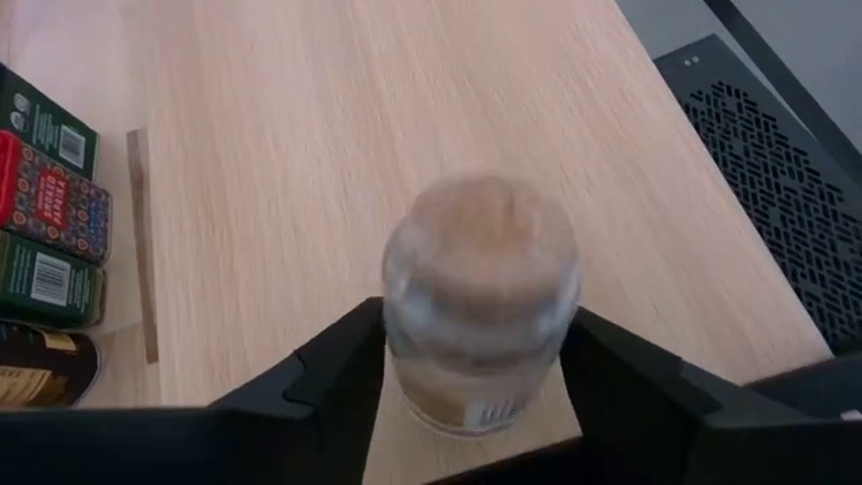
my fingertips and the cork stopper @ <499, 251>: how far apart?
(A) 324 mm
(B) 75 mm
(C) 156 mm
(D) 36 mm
(D)
